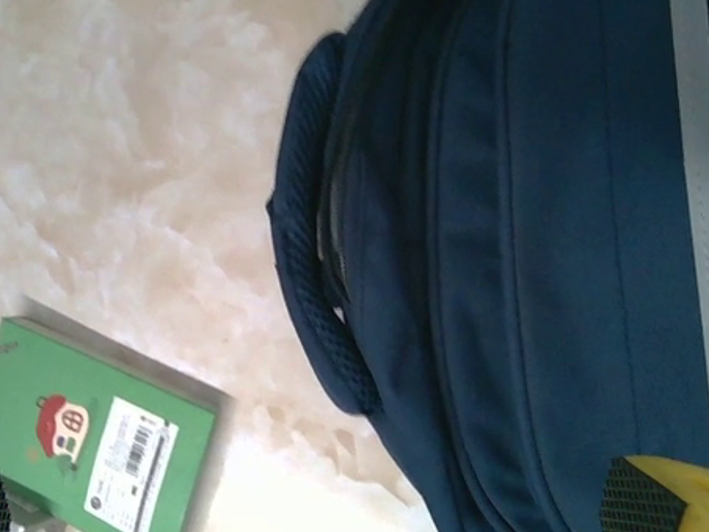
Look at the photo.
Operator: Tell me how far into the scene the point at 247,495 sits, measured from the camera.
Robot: Close to 30.5 cm.
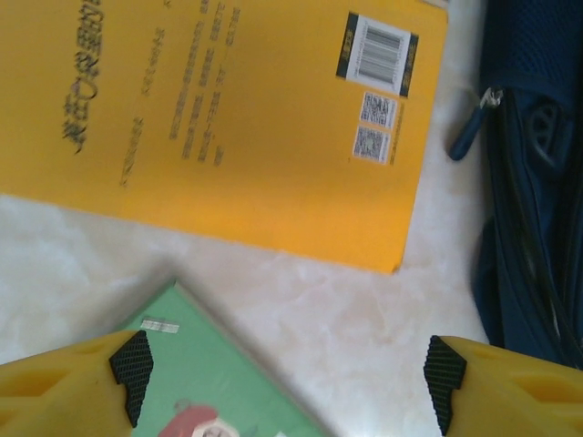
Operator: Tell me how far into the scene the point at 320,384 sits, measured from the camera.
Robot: Close to 19.1 cm.
